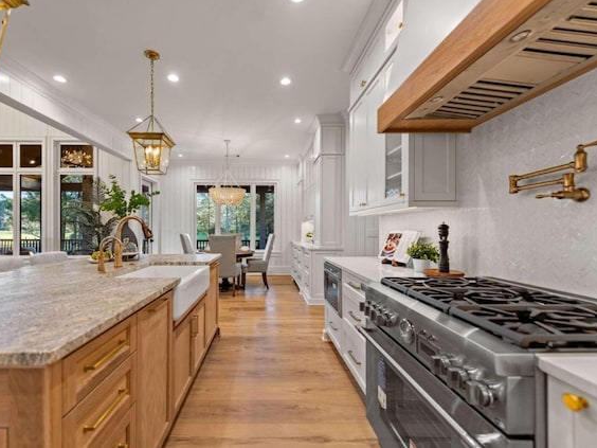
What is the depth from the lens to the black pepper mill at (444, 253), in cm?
184.5
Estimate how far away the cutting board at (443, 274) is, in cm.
182.2
